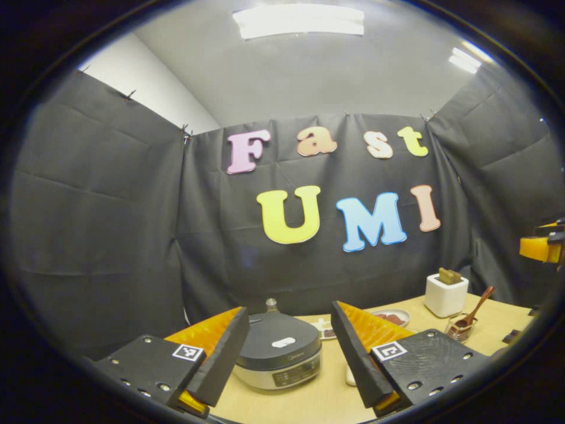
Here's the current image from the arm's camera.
What depth would a depth sensor at the camera report for point (246, 296)? Tell me briefly.
Answer:
Point (246, 296) lies at roughly 968 millimetres from the camera.
How far is it from point (175, 153) over to point (272, 126)? Tell me briefly.
Answer:
The distance separating point (175, 153) and point (272, 126) is roughly 788 millimetres.
how far is it point (258, 263) to point (246, 296)
Tell me briefly.
Answer:
A straight line from point (258, 263) to point (246, 296) would be 241 millimetres long.
800 millimetres: is point (308, 165) farther than that from the camera? (Y/N)
Answer:
Y
